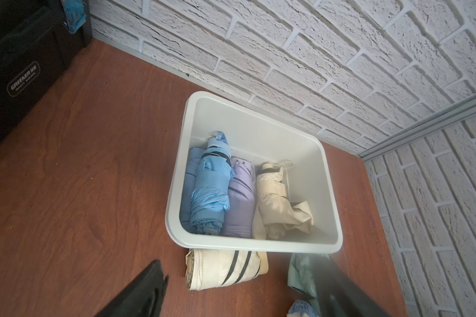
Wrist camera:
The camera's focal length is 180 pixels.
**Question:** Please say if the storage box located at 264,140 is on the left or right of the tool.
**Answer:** right

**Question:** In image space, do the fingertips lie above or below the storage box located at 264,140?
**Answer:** below

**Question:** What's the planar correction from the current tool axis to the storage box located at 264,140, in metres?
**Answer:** right by 0.048 and down by 0.043

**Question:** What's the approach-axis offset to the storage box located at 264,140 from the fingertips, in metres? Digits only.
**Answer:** 0.300

